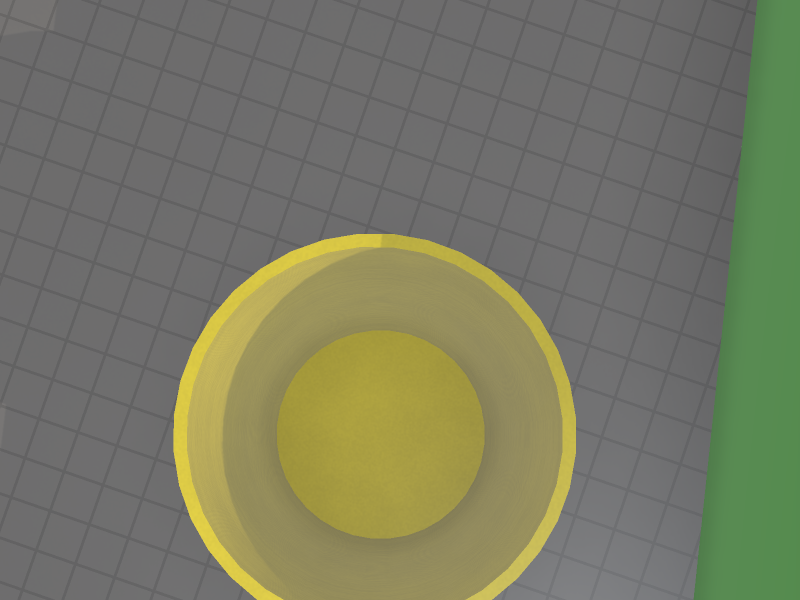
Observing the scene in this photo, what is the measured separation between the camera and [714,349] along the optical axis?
0.595 metres

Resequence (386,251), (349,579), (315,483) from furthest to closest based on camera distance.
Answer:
(315,483)
(349,579)
(386,251)

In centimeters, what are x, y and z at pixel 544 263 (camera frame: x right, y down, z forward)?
(4.0, -1.0, 59.7)

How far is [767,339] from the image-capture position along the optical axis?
51.7 centimetres

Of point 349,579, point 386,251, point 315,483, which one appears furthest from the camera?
point 315,483

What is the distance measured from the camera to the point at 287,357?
1.858 ft

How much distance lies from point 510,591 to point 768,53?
6.31 inches

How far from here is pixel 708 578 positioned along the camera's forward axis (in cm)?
56.8

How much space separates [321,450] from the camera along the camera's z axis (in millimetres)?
590

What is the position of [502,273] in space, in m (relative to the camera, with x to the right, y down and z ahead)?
(0.028, -0.007, 0.597)

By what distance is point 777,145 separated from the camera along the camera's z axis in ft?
1.757

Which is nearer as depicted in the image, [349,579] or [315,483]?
[349,579]

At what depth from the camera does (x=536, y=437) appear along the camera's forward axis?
51.2cm

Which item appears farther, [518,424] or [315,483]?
[315,483]

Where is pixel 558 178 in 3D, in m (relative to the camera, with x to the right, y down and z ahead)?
(0.044, -0.034, 0.598)

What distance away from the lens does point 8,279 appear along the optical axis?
59.7 centimetres

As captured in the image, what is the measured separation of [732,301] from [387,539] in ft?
0.370

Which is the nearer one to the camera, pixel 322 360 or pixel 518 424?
pixel 518 424

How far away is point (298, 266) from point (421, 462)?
11.9 centimetres

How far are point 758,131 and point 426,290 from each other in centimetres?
10.8

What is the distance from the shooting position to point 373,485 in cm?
58.9

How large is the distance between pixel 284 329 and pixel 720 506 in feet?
0.403

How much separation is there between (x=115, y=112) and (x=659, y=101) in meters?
0.150
